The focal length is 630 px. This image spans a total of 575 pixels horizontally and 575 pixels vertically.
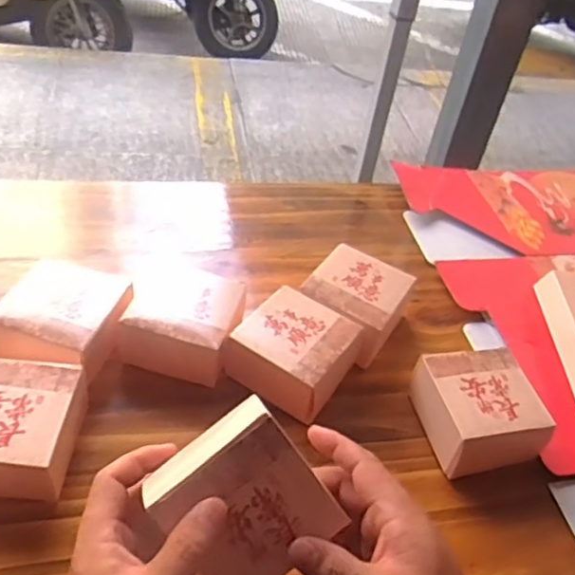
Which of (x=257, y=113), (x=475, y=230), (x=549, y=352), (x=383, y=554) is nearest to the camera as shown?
(x=383, y=554)

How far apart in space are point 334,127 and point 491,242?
1968 millimetres

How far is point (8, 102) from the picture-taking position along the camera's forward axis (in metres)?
2.393

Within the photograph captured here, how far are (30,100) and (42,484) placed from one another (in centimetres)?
230.7

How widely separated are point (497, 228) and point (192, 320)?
430 millimetres

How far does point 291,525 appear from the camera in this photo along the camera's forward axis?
364 millimetres

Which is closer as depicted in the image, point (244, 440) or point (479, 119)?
point (244, 440)

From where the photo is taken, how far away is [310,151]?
8.042 feet

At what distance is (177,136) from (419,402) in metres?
1.994

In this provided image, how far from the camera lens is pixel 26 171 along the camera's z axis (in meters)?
2.097

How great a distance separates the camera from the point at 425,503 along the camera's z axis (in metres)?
0.502

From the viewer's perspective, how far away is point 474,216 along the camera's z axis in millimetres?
785

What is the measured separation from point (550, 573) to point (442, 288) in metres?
0.304

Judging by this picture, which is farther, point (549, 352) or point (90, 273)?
point (549, 352)

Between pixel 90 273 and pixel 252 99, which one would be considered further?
pixel 252 99

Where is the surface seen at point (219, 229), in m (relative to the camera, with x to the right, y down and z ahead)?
(-0.076, -0.065, 0.712)

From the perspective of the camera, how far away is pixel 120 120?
239.3 cm

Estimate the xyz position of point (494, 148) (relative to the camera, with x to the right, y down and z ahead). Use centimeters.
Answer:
(90.3, -60.5, 272.9)

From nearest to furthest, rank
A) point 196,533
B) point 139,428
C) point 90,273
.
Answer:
point 196,533
point 139,428
point 90,273

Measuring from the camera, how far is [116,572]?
0.336 m

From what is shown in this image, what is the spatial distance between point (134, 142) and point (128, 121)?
160mm

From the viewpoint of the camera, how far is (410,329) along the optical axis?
645mm

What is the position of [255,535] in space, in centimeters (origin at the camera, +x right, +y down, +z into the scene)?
(-1.8, 14.1, 35.7)
